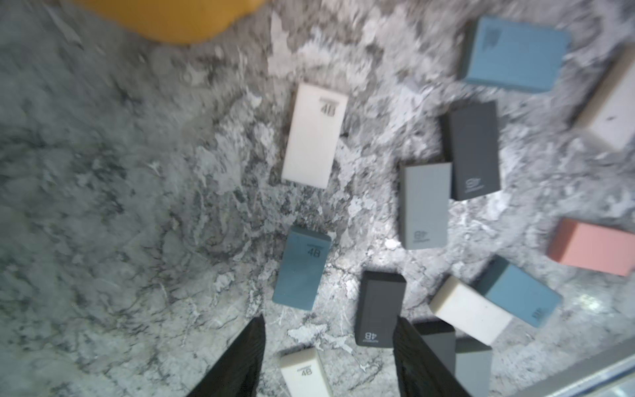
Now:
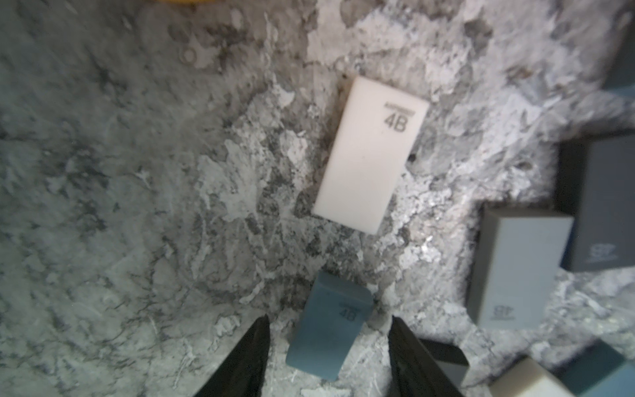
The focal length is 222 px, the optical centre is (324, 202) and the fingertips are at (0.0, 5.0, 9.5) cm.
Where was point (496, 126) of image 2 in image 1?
[397, 109]
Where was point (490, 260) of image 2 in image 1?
[405, 199]
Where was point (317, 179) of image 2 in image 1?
[283, 156]
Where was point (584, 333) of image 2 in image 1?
[485, 251]
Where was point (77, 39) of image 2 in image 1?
[104, 71]
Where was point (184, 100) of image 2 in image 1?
[184, 108]
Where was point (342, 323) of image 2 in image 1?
[311, 260]
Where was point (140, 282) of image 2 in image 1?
[152, 253]
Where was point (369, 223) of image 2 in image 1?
[321, 180]
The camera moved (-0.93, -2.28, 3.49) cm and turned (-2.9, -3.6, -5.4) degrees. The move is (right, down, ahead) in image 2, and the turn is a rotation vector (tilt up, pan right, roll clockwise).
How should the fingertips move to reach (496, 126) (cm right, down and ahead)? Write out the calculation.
In image 1: (397, 109)
Lens distortion: small
Without the rotation = (397, 109) rotated by (2.9, 3.6, 5.4) degrees = (424, 101)
Disparity in x = 424 − 496 = -72 px
Pixels from centre = 424 − 324 = 100 px
Depth = (focal length × move right − pixels from centre × move ahead) / disparity = (222 × (-0.93) − 100 × 3.49) / (-72) = (-206.46 − 349) / (-72) = -555.46 / (-72) = 7.7 cm
Right of the camera = (x − centre x) × depth / focal length = (496 − 324) × 7.7 / 222 = 6.0 cm
Down from the camera = (y − centre y) × depth / focal length = (126 − 202) × 7.7 / 222 = -2.6 cm
From the fingertips = (right, down, depth) − fingertips = (6.0, -2.6, 7.7) − (0.0, 5.0, 9.5) = (6.0, -7.6, -1.8) cm
Between the fingers? no
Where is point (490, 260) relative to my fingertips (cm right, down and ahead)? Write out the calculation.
In image 1: (405, 199)
Lens distortion: small
Without the rotation = (405, 199) rotated by (2.9, 3.6, 5.4) degrees = (422, 196)
Disparity in x = 422 − 490 = -68 px
Pixels from centre = 422 − 324 = 98 px
Depth = (focal length × move right − pixels from centre × move ahead) / disparity = (222 × (-0.93) − 98 × 3.49) / (-68) = (-206.46 − 342.02) / (-68) = -548.48 / (-68) = 8.1 cm
Right of the camera = (x − centre x) × depth / focal length = (490 − 324) × 8.1 / 222 = 6.1 cm
Down from the camera = (y − centre y) × depth / focal length = (260 − 202) × 8.1 / 222 = 2.1 cm
From the fingertips = (right, down, depth) − fingertips = (6.1, 2.1, 8.1) − (0.0, 5.0, 9.5) = (6.1, -2.9, -1.4) cm
Between the fingers? no
